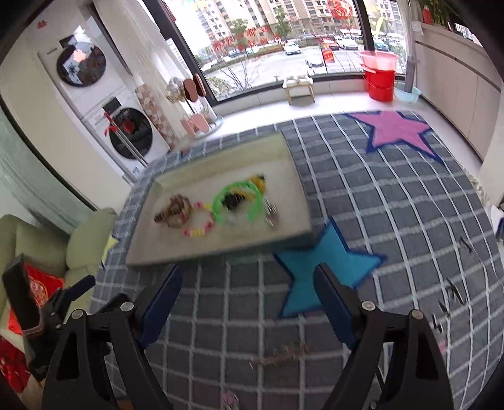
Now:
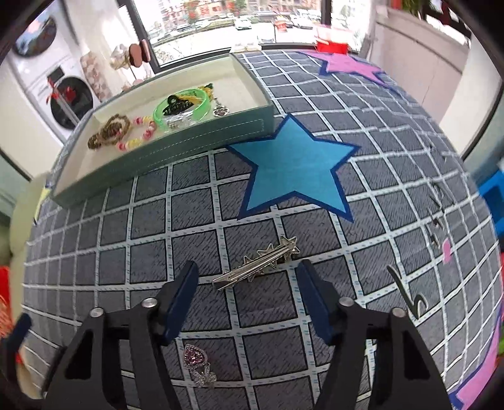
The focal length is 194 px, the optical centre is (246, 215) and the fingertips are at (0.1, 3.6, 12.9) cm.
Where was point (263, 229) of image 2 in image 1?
[290, 331]
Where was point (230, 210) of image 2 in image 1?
[270, 312]
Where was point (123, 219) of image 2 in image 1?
[190, 300]
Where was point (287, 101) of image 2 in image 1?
[331, 202]
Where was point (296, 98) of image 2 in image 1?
[340, 195]
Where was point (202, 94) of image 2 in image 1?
[255, 190]
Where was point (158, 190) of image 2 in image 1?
[218, 284]
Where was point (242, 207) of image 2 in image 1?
[279, 312]
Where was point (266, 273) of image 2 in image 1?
[287, 361]
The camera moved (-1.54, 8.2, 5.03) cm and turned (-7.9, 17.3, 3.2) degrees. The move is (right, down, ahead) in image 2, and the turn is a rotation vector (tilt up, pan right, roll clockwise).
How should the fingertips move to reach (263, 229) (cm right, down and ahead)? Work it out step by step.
Same point in image 1: (290, 331)
Lens distortion: too large to triangulate
Depth ≈ 13.9 cm
Right of the camera = (x - centre x) * depth / focal length = (263 - 246) * 13.9 / 194 = 1.2 cm
Down from the camera = (y - centre y) * depth / focal length = (229 - 215) * 13.9 / 194 = 1.0 cm
Offset = (right, down, depth) - fingertips = (1.2, 1.0, 13.9) - (0.1, 3.6, 12.9) = (1.1, -2.6, 1.0) cm
Between the fingers? no
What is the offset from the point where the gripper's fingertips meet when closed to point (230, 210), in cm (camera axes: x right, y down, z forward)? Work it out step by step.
Same point in image 1: (270, 312)
Lens distortion: too large to triangulate
Depth ≈ 14.8 cm
Right of the camera = (x - centre x) * depth / focal length = (230 - 246) * 14.8 / 194 = -1.2 cm
Down from the camera = (y - centre y) * depth / focal length = (210 - 215) * 14.8 / 194 = -0.4 cm
Offset = (right, down, depth) - fingertips = (-1.2, -0.4, 14.8) - (0.1, 3.6, 12.9) = (-1.3, -4.0, 1.9) cm
Between the fingers? no
